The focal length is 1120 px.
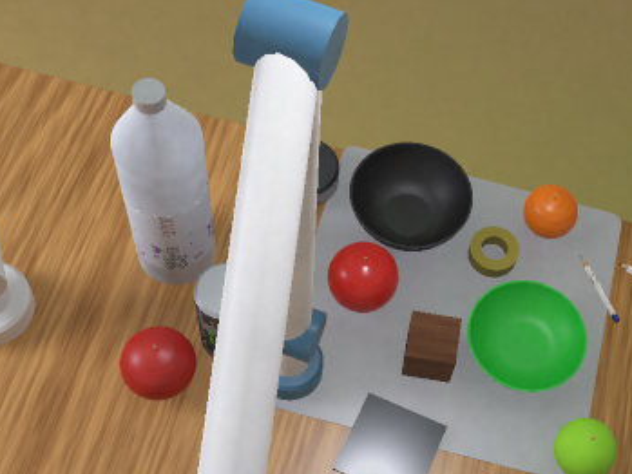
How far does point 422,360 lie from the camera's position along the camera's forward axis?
1211mm

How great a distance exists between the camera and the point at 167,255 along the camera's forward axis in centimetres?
124.6

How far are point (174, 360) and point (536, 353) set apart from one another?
0.406 metres

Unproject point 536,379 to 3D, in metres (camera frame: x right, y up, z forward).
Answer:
(0.250, -0.162, 1.246)

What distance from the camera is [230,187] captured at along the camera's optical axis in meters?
1.372

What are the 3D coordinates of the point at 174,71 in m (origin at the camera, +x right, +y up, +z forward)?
(-0.287, 0.342, 2.365)

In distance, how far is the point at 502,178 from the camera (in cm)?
225.9

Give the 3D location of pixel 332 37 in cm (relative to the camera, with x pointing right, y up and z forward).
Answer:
(1.1, 12.8, 72.1)

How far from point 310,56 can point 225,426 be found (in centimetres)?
23.8

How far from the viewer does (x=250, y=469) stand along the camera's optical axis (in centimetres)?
69.8

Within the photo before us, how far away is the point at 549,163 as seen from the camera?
7.478 ft

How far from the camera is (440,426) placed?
1221 millimetres

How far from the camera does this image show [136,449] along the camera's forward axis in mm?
1213

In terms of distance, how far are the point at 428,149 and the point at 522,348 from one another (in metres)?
0.267

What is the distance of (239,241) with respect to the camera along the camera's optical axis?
2.344 feet
